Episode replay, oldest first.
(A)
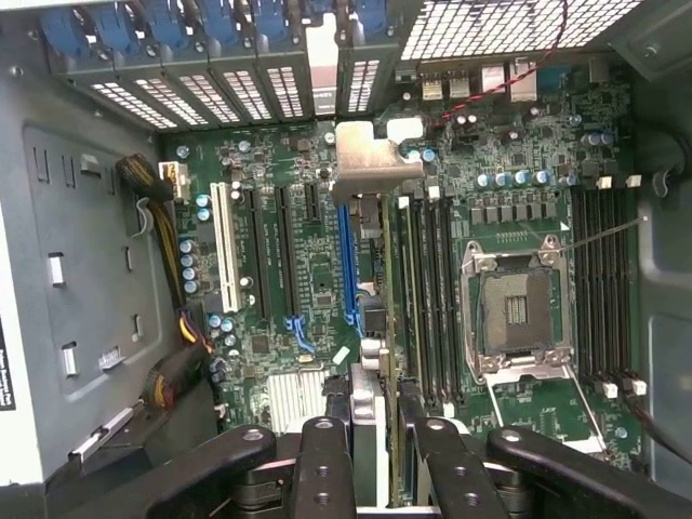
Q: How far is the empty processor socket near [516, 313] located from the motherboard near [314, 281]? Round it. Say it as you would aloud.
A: fourteen centimetres
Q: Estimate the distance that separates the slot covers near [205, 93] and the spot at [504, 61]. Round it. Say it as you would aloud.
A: eighteen centimetres
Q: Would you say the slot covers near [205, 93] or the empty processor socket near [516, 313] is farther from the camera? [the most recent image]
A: the empty processor socket
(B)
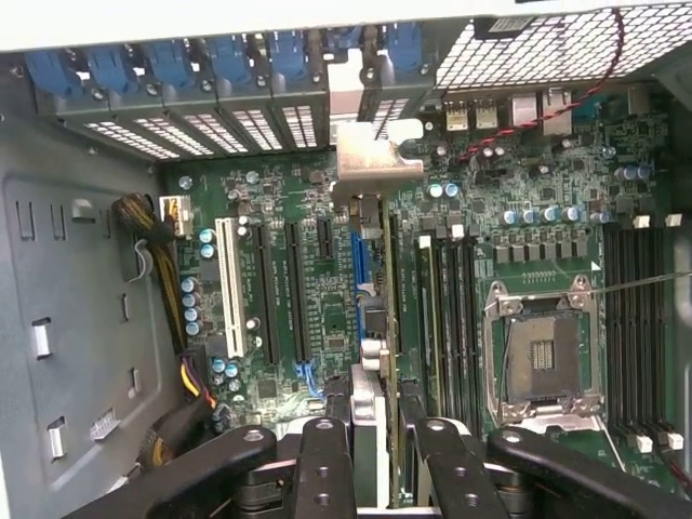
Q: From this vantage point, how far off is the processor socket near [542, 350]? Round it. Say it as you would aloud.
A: twenty-eight centimetres
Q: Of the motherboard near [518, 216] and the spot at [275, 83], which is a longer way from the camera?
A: the motherboard near [518, 216]
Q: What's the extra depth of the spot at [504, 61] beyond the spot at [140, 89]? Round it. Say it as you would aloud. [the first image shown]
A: six centimetres
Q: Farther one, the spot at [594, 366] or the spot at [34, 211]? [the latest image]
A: the spot at [594, 366]
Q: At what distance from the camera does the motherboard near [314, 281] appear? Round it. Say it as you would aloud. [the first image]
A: thirty centimetres
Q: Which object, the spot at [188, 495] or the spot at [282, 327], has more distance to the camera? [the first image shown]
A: the spot at [282, 327]
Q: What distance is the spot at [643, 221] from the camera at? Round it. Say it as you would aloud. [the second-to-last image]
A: thirty centimetres
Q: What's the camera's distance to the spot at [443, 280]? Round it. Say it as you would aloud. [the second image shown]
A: twenty-seven centimetres
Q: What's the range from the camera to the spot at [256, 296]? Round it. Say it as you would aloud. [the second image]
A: twenty-seven centimetres
